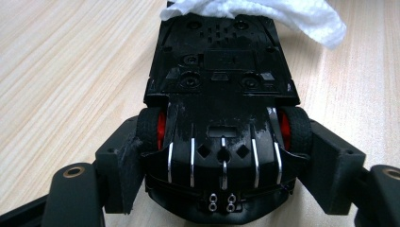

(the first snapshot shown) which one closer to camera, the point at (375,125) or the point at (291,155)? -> The point at (291,155) sits closer.
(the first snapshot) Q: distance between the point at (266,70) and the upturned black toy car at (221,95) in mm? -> My estimate is 24 millimeters.
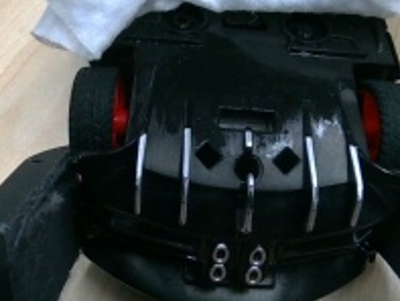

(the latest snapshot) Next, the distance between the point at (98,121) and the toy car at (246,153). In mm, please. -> 27 millimeters
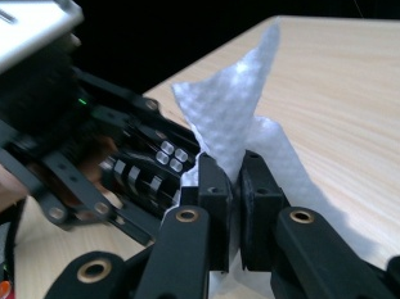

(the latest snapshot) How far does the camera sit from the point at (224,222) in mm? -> Roughly 74 millimeters.
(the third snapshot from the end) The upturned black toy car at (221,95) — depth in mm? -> About 81 millimeters from the camera.
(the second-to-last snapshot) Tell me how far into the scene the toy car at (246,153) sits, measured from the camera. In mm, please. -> Roughly 72 millimeters from the viewpoint.
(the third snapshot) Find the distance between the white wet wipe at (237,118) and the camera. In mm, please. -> About 89 millimeters.
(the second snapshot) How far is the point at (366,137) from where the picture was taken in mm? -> I'd estimate 81 millimeters.
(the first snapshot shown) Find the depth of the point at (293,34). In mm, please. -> The depth is 151 millimeters.
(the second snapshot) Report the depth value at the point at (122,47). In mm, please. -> 84 millimeters or so.
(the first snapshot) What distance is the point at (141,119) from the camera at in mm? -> Looks like 77 millimeters.
